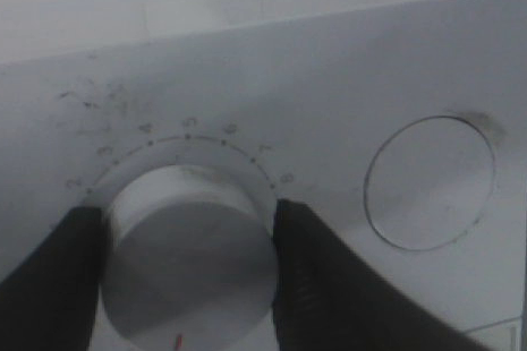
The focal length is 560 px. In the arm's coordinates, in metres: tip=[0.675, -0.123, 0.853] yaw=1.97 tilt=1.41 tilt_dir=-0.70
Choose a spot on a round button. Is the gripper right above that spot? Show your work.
Round button: pixel (428, 181)
Spot straight below the gripper: (185, 245)
Error right in the image ≈ -0.009 m (as if seen from straight overhead; perspective puts the point's pixel right of the landing spot)
Error up in the image ≈ -0.005 m (as if seen from straight overhead; perspective puts the point's pixel above the landing spot)
Image right, in the arm's axes = (cos(yaw), sin(yaw)) = (cos(1.97), sin(1.97)) = (-0.389, 0.921)
Image up, in the arm's axes = (-sin(yaw), cos(yaw)) = (-0.921, -0.389)
Move = error right · image right + error up · image up = -0.009 · (-0.389, 0.921) + (-0.005) · (-0.921, -0.389) = (0.008, -0.006) m
Goal = tip + move = (0.675, -0.123) + (0.008, -0.006) = (0.683, -0.129) m
Length of the move = √(0.008² + (-0.006)²) = 0.010 m
Lined up (within 0.02 m)? 0.010 < 0.02, so yes
